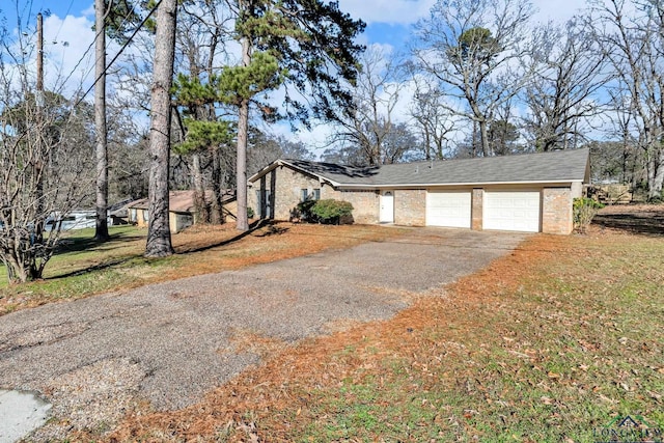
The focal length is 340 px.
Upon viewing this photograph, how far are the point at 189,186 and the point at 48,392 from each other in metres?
31.5

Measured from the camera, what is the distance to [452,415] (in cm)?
266

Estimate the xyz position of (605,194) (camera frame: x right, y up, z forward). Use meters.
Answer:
(24.70, 2.44, 30.61)

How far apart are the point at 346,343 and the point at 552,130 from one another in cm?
2951

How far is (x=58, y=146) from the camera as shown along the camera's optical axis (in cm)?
672

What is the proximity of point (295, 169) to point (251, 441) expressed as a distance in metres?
18.2

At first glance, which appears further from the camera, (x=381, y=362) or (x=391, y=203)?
(x=391, y=203)

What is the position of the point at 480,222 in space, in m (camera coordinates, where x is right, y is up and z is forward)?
(6.81, -0.05, 15.51)

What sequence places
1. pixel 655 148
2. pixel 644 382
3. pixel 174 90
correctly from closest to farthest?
pixel 644 382, pixel 174 90, pixel 655 148

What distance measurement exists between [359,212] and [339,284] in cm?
1253

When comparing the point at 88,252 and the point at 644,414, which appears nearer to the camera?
the point at 644,414

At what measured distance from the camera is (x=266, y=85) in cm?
1118

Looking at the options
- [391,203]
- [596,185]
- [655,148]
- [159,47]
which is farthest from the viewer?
[596,185]

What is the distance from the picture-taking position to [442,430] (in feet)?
8.21

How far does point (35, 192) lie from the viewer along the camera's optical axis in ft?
20.1

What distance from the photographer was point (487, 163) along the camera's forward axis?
17.3 metres

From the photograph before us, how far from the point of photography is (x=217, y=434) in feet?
8.09

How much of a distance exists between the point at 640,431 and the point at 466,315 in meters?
2.36

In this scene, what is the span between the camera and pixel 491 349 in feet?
12.4

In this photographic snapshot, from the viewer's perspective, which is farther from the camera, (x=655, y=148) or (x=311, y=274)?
(x=655, y=148)

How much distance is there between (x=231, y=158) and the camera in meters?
24.8

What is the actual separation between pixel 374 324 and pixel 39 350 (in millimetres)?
3921

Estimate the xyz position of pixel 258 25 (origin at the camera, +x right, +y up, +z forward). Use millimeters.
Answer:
(-2572, 6895, 11914)
